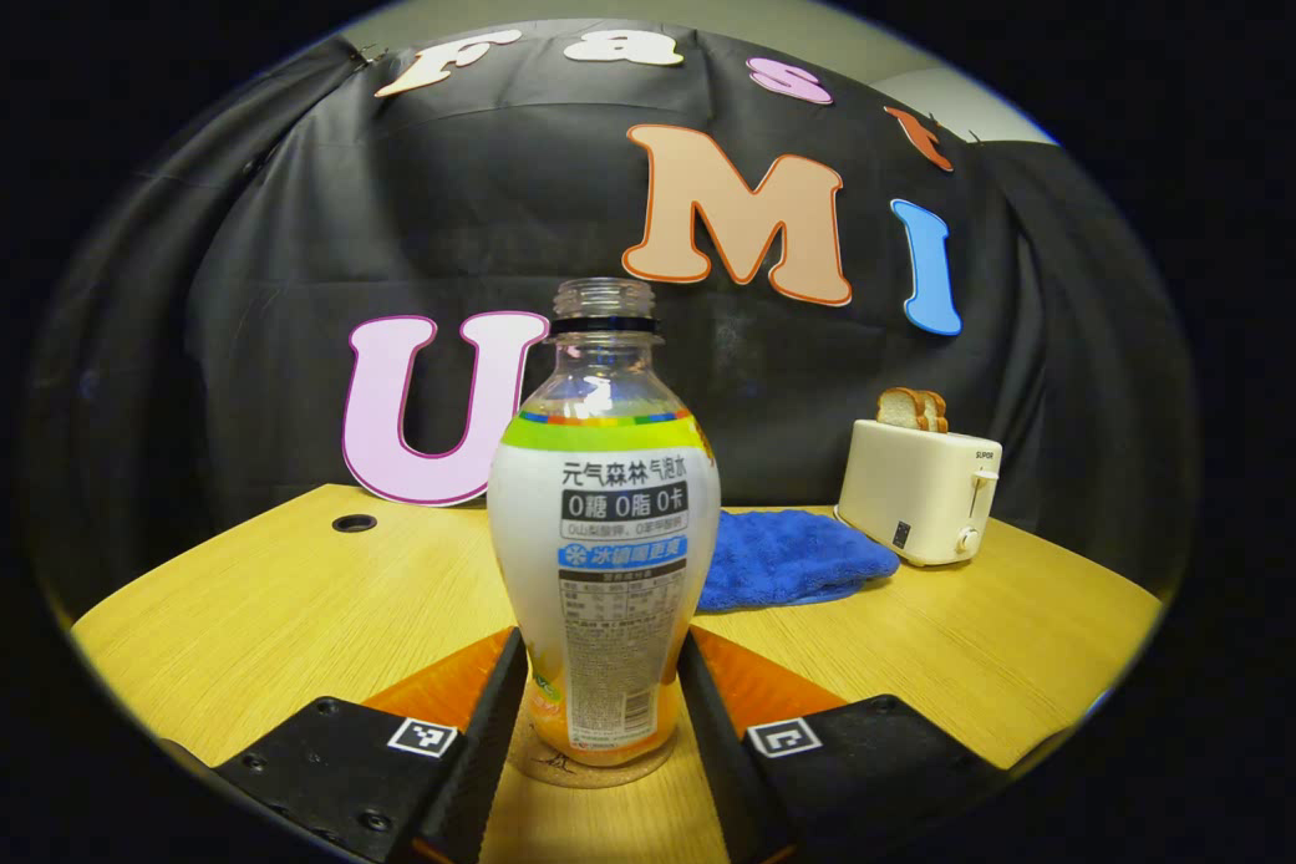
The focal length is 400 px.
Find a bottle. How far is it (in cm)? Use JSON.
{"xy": [604, 468], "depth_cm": 8.0}
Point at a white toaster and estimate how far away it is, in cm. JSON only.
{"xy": [920, 474], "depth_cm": 31.4}
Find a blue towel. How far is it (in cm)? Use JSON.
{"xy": [792, 558], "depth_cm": 31.6}
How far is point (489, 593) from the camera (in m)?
0.298
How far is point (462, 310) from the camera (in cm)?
47.6
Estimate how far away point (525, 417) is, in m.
0.090
